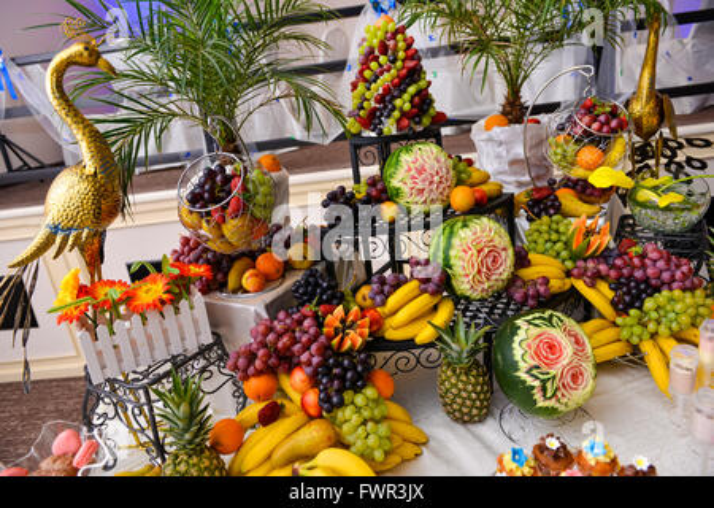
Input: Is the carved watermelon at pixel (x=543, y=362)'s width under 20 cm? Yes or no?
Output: no
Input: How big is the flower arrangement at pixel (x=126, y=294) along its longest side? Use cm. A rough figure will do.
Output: 40 cm
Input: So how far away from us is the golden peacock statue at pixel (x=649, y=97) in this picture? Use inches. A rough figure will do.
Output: 93 in
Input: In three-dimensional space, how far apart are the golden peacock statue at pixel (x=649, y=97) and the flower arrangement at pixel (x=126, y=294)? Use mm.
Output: 1722 mm
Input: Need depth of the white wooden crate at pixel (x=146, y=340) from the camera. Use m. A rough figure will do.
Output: 1.79 m
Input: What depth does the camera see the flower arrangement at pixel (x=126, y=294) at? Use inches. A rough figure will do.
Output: 69 in
